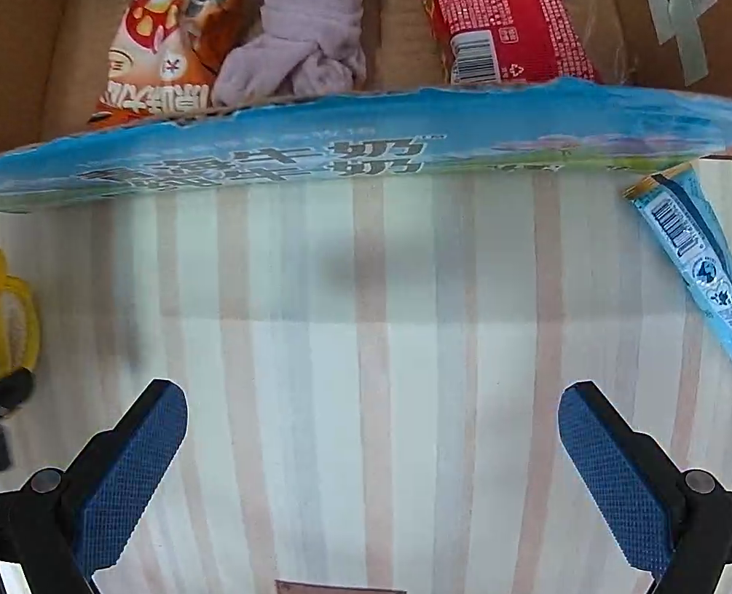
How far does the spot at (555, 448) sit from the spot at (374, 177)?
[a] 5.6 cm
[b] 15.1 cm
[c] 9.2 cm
[b]
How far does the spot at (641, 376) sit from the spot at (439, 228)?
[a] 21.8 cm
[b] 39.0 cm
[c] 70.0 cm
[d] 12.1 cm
[d]
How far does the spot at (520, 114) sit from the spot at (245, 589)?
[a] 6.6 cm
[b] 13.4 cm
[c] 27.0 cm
[c]
